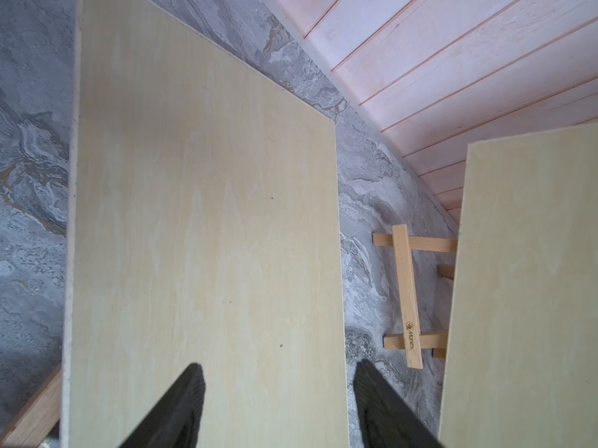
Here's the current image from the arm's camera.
Verify: the point at 59,274 has smaller depth from the camera than the point at 96,195. True or false? False
Does the camera see the point at 382,408 from a shorter distance than the point at 517,62? True or false? True
The point at 239,71 is how far from the camera? Use a full sentence. The camera's distance to the point at 239,71 comes out to 243 millimeters.
How far back from the lens is the point at 177,188? Use a full sentence. Along the camera's viewing axis, the point at 177,188 is 185 millimeters out.
